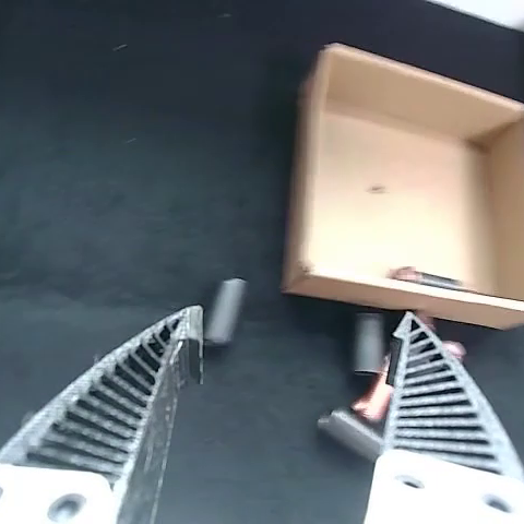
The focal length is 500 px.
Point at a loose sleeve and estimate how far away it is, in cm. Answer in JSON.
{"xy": [225, 309], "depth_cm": 27.0}
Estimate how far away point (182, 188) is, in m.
0.300
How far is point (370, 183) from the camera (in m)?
0.335
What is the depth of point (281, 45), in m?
0.369
